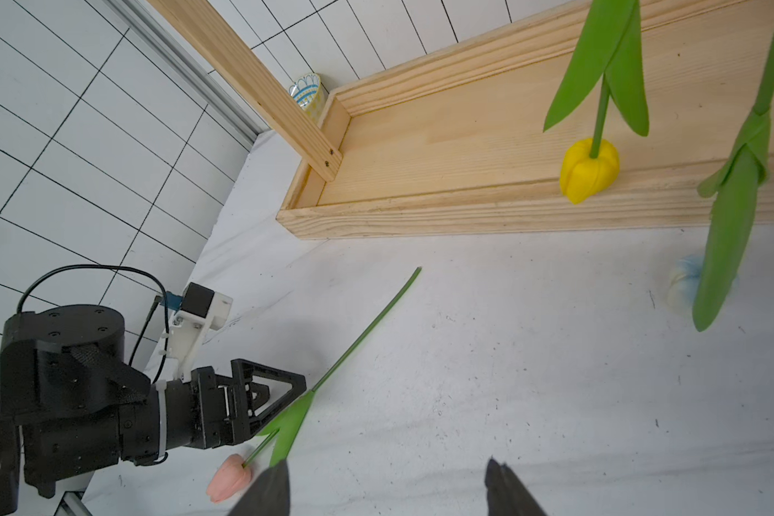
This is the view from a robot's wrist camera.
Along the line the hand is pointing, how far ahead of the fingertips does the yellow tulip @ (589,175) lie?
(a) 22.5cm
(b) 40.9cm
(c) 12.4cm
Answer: (a)
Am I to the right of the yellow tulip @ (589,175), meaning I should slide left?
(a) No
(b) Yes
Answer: (a)
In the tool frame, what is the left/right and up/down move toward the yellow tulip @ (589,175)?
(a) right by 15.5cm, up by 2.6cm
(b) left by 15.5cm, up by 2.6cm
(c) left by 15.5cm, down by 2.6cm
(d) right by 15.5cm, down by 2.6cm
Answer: (a)
